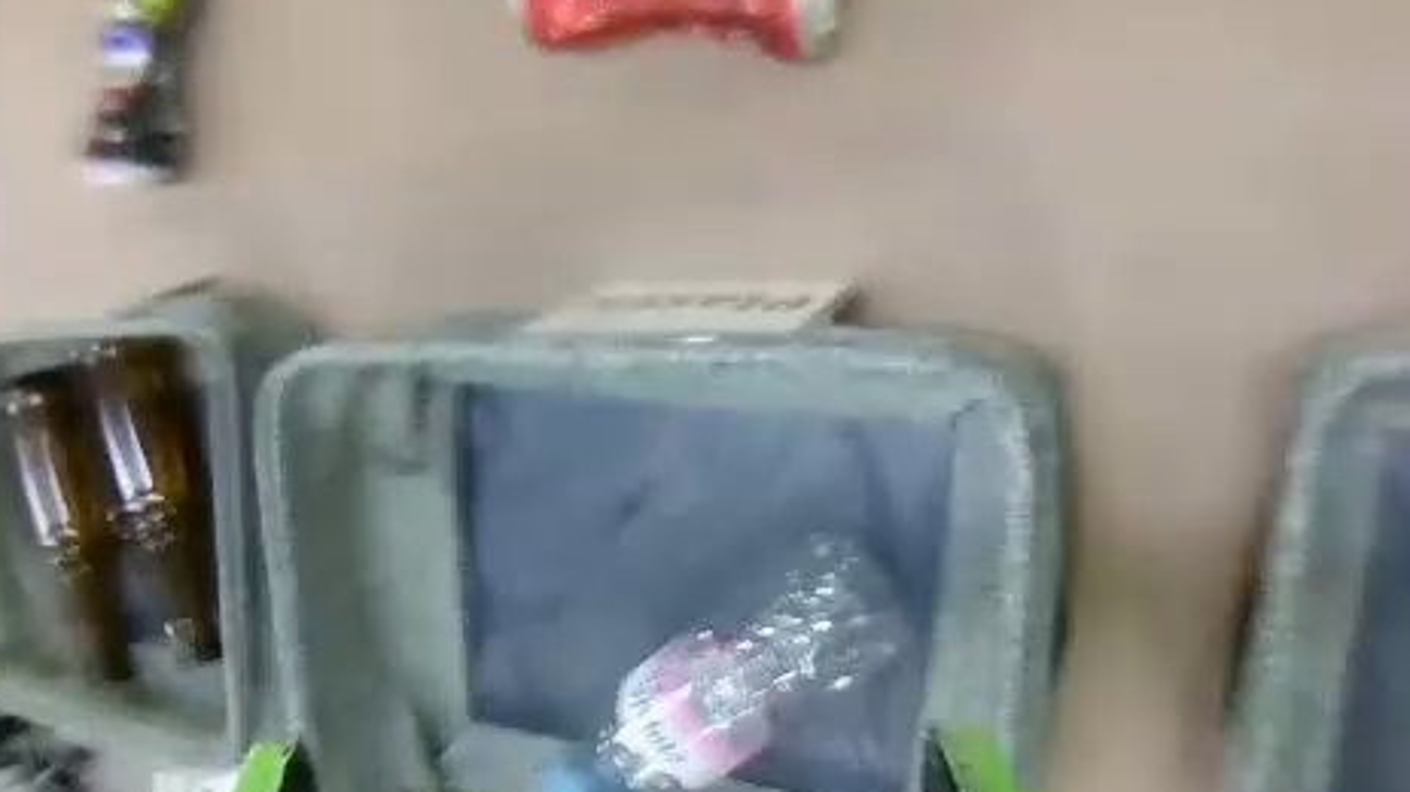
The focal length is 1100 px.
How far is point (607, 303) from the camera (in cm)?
42.9
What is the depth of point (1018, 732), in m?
0.328
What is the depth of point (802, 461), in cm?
42.5
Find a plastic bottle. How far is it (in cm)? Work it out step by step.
Pixel: (717, 693)
Endpoints: (678, 638), (760, 752)
Size in the image = √((760 - 678)² + (752 - 638)²) = 140 px
Physical size ≈ 5.7 cm
Depth = focal length × physical size / size in the image = 1100 × 5.7 / 140 = 44.8 cm
